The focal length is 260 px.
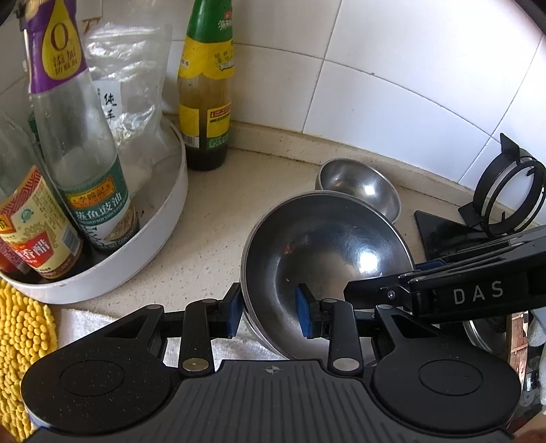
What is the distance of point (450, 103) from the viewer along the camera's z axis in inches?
11.02

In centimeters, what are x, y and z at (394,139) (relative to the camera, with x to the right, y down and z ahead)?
(19.3, -14.3, 35.2)

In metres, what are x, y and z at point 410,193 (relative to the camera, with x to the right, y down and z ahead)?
(0.244, -0.066, 0.403)

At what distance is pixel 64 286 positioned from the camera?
16.0 centimetres

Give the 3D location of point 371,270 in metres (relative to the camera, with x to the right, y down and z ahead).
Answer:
(0.068, 0.028, 0.167)

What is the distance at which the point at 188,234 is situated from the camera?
27.7 centimetres

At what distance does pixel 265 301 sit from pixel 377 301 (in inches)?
2.47

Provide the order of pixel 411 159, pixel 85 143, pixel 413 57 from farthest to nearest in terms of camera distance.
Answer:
1. pixel 411 159
2. pixel 413 57
3. pixel 85 143

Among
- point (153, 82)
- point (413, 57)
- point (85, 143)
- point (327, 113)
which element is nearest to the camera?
point (85, 143)

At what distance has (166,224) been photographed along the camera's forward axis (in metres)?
0.236

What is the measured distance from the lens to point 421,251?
0.327 m

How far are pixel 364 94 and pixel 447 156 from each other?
0.196 m

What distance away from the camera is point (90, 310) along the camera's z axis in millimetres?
198

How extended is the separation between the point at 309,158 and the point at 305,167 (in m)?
0.015

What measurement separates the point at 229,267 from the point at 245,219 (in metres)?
0.067

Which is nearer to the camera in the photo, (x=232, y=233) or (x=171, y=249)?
(x=171, y=249)

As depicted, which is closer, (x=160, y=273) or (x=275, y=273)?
(x=275, y=273)

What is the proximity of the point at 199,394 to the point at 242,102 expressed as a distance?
0.361 metres

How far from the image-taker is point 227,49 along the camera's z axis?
0.710 ft

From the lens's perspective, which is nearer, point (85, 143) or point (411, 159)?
point (85, 143)

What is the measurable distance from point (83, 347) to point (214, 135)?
0.285 meters

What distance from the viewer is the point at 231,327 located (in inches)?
3.78

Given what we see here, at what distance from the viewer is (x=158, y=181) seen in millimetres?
257
